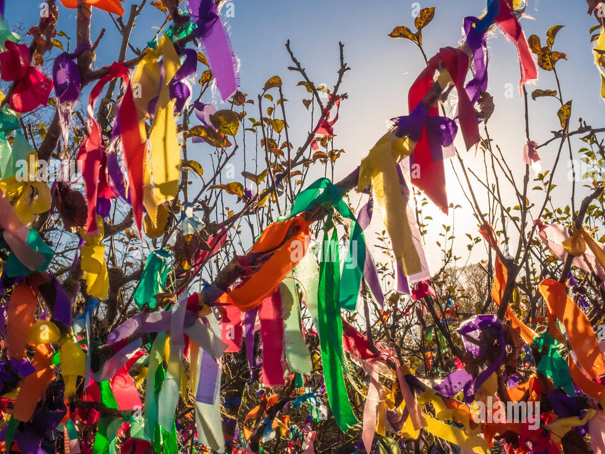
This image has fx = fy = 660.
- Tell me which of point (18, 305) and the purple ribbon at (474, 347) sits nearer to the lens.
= point (18, 305)
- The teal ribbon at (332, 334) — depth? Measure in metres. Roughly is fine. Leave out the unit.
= 0.74
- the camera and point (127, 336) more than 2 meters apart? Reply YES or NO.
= NO
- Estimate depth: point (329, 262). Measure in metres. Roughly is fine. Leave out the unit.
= 0.76
